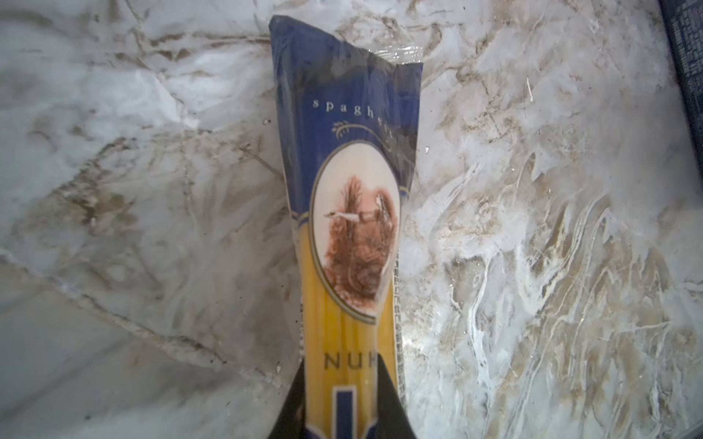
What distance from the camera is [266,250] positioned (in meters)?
0.134

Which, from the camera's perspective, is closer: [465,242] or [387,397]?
[387,397]

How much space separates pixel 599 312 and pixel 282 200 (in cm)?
27.4

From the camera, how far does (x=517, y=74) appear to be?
0.194m

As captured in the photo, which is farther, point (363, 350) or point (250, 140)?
point (250, 140)

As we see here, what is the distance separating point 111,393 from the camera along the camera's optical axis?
11.2 cm

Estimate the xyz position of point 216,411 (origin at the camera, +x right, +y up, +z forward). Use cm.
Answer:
(-6.6, -8.5, 12.4)

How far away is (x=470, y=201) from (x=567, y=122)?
122 millimetres

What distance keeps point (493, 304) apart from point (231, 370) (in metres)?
0.173

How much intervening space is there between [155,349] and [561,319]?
0.276 m

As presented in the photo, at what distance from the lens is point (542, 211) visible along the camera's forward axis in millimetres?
196

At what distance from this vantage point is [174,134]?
12.4cm

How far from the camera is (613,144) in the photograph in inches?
8.85

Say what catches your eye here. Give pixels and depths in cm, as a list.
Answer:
- blue-and-yellow spaghetti bag (353, 228): 7.6 cm

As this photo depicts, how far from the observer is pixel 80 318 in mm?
110

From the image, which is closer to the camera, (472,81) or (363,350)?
(363,350)

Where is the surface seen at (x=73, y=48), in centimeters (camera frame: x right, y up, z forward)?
(-12.5, 7.9, 11.3)

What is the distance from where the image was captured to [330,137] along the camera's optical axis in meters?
0.085
